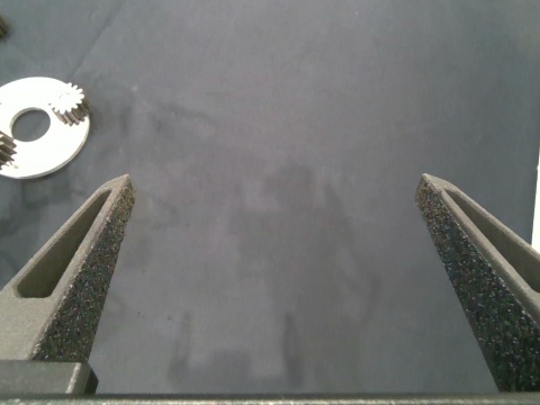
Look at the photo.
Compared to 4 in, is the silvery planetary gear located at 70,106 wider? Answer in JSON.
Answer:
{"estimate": false}
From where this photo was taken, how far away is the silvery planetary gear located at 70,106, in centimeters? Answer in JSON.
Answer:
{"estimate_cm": 43.1}
